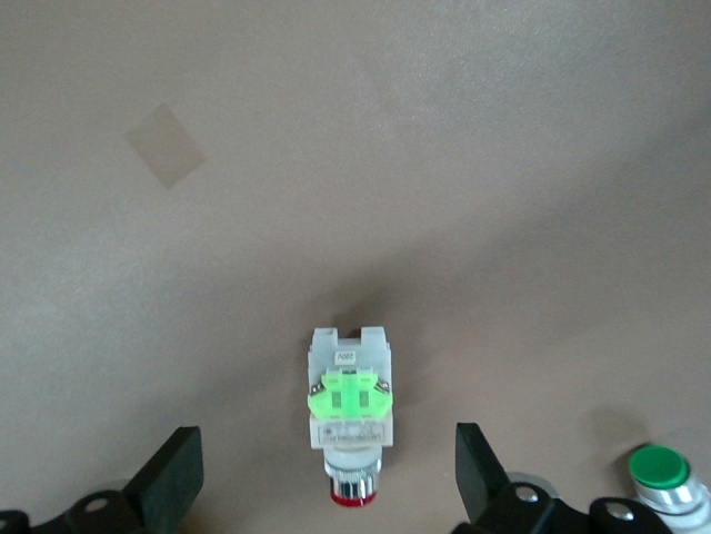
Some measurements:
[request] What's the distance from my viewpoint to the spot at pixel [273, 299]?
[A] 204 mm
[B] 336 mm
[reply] A
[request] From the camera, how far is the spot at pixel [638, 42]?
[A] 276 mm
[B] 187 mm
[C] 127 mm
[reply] B
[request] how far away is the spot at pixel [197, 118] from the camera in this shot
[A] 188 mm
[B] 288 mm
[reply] A
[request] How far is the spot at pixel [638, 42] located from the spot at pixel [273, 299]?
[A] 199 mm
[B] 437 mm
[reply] A
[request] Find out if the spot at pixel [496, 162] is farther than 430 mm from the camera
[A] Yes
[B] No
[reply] B
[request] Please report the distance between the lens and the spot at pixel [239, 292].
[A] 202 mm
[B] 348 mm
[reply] A
